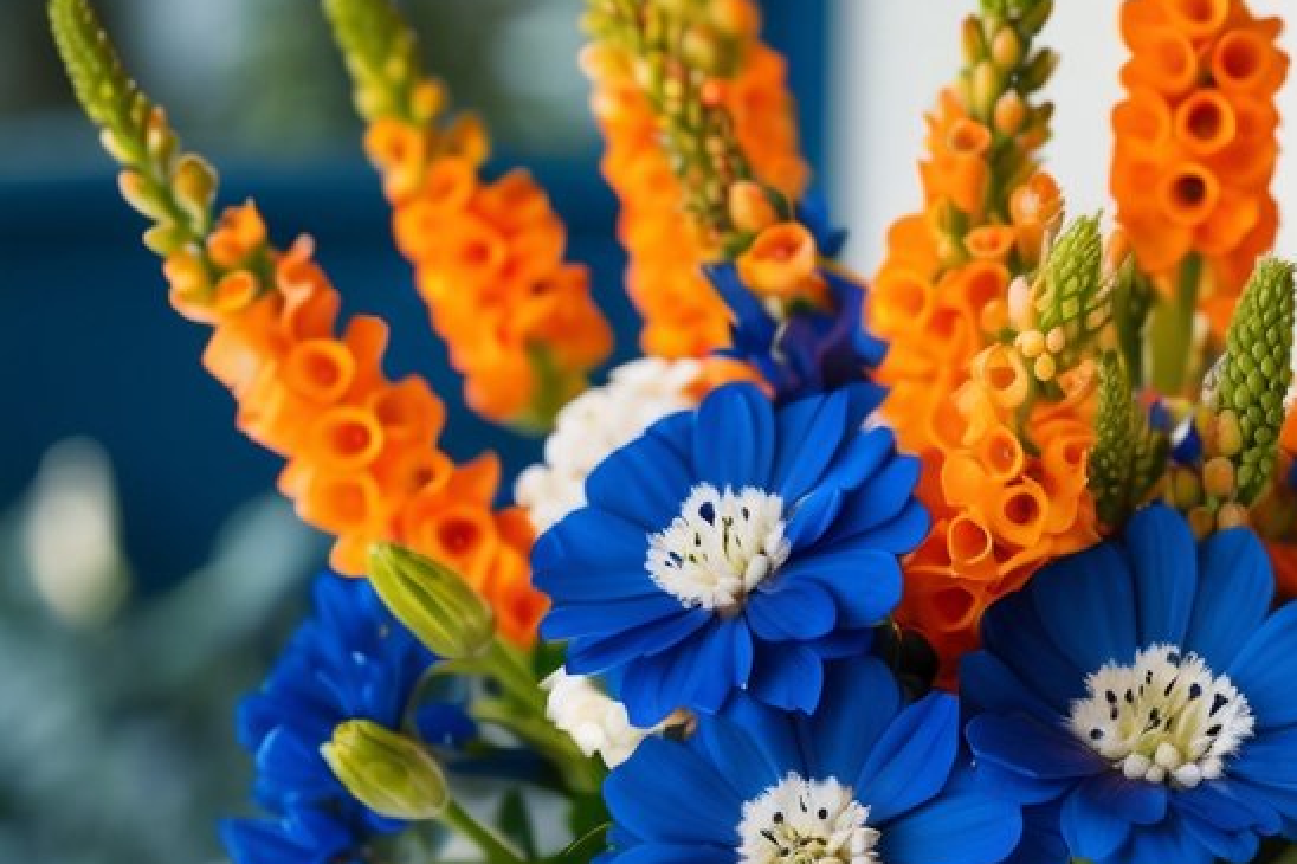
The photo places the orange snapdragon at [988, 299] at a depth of 31.9 in.
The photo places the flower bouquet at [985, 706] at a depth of 30.2 in.
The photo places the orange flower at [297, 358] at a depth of 32.7 in.
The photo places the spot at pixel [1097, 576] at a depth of 30.6 in.
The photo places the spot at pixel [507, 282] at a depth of 34.8 in.
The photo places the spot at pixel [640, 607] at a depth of 30.1 in.
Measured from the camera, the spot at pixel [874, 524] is 30.1 in away.
